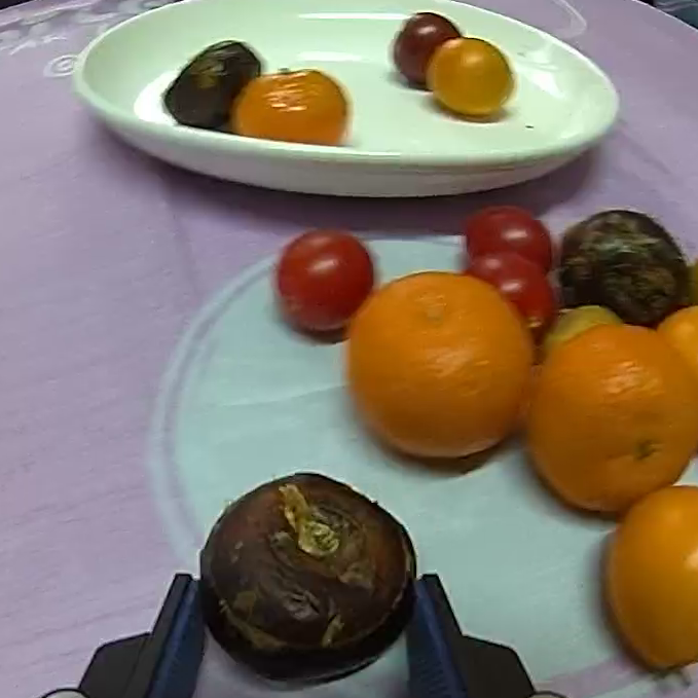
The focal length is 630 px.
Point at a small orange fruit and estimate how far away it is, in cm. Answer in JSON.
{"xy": [437, 349], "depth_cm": 13.5}
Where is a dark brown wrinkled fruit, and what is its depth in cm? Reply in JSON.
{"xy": [305, 572], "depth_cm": 10.9}
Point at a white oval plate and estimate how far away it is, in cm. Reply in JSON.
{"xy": [334, 29], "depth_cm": 32.7}
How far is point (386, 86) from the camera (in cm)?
28.3
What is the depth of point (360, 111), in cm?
26.3
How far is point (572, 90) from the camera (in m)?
0.27
